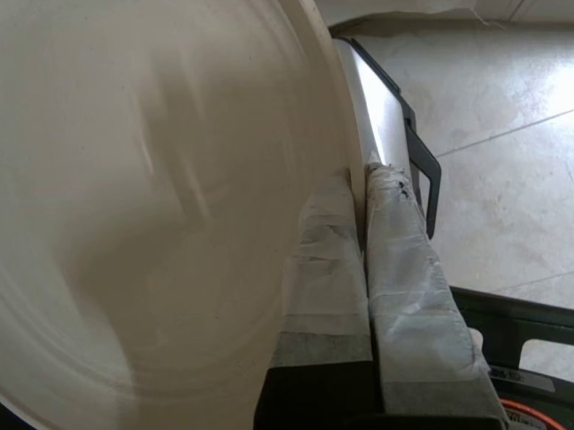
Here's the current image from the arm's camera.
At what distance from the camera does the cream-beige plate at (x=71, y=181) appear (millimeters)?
203 mm.
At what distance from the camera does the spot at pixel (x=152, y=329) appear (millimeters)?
204 mm.
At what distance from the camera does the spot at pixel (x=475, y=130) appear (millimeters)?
961 mm.
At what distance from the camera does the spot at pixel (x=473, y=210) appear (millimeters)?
999 mm.
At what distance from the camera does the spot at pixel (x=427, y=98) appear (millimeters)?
978 mm.
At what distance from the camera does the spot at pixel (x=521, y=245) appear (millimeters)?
982 mm.
